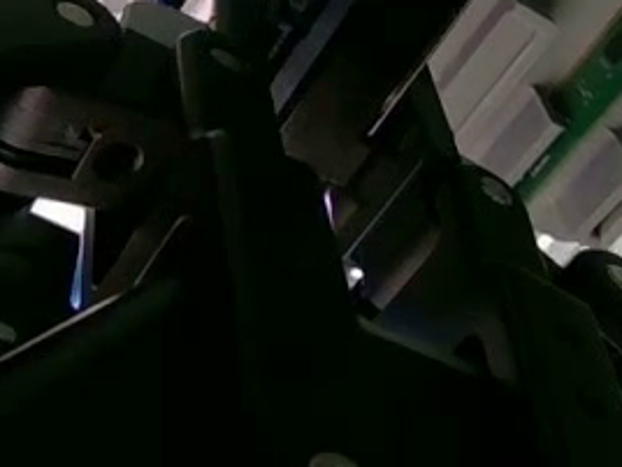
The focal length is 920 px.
**Question:** distance from camera to the spot at pixel (207, 77)?
[1] 110 mm
[2] 50 mm
**Answer:** 1

**Question:** How far would I have to move to get from the spot at pixel (351, 372) to the spot at pixel (590, 12) in a straight line?
[1] 62 mm
[2] 159 mm
[3] 255 mm
[4] 99 mm
**Answer:** 3

**Question:** Need to know if the spot at pixel (476, 370) is further from the camera than the spot at pixel (534, 138).
[1] Yes
[2] No
**Answer:** 2

**Question:** Quick one: depth of the spot at pixel (351, 372)?
[1] 44 mm
[2] 80 mm
**Answer:** 2

**Question:** Of the spot at pixel (523, 335) and the spot at pixel (590, 12), which is a longer way from the camera?
[1] the spot at pixel (590, 12)
[2] the spot at pixel (523, 335)
**Answer:** 1

**Question:** From where this photo was taken, how far away is the spot at pixel (407, 149)?
[1] 138 mm
[2] 302 mm
**Answer:** 1

